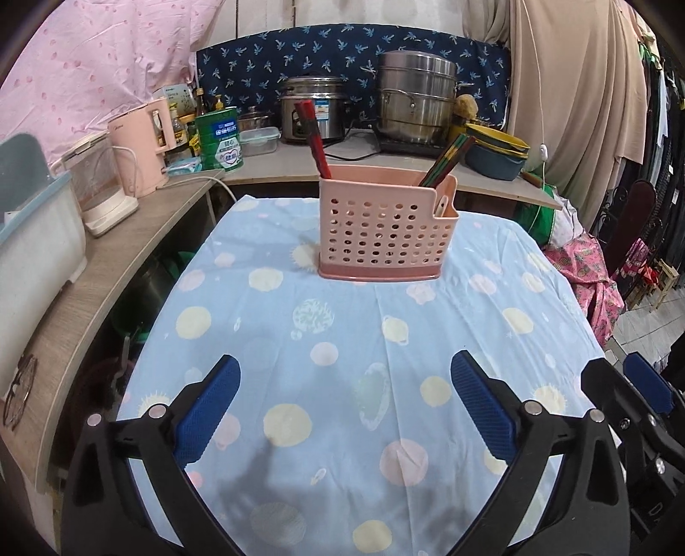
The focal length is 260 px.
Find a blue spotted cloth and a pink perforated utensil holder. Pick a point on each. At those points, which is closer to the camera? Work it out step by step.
Blue spotted cloth: pixel (346, 445), depth ≈ 20.7 cm
Pink perforated utensil holder: pixel (381, 232), depth ≈ 32.1 cm
Depths: 20.7 < 32.1
Closer: blue spotted cloth
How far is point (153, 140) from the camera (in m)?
0.478
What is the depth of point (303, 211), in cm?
50.7
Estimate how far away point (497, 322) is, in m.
0.313
